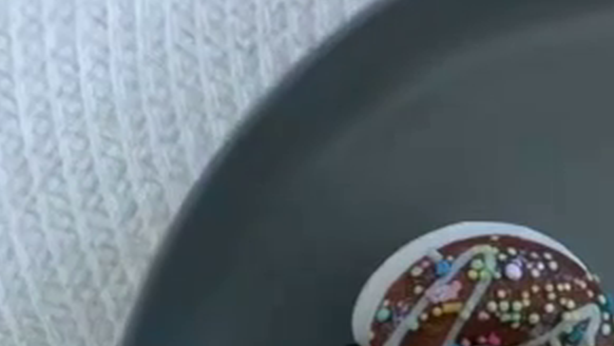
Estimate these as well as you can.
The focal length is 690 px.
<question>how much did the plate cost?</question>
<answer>Can't tell the plate's price from a photo.</answer>
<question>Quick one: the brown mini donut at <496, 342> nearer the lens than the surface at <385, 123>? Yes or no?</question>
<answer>yes</answer>
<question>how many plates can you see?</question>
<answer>There's one plate, partly in view.</answer>
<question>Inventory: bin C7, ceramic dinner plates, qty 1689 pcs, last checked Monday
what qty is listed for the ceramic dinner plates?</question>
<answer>1689 pcs</answer>
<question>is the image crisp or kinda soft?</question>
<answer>soft and a bit blurry</answer>
